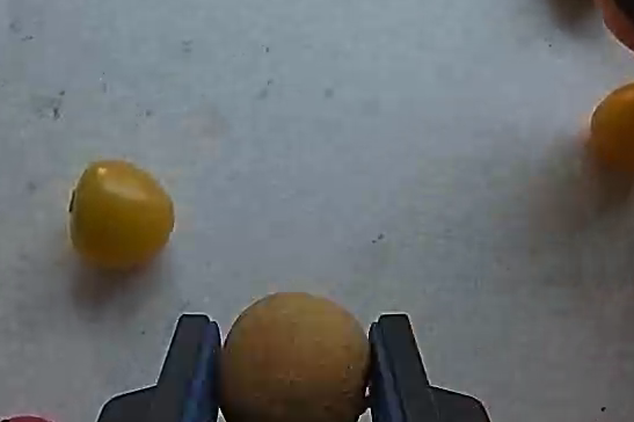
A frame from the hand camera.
**Question:** Which way along the image's horizontal axis does the tan round fruit at <293, 376> need to go to meet the yellow tomato at <121, 212>? Reply with left or right.
**Answer:** left

**Question:** Would the gripper, opening to 0.01 meters, be too small for the yellow tomato at <121, 212>?
**Answer:** yes

**Question:** Which way, up or down in the image, would the tan round fruit at <293, 376> have to slide to end up at the yellow tomato at <121, 212>?
**Answer:** up

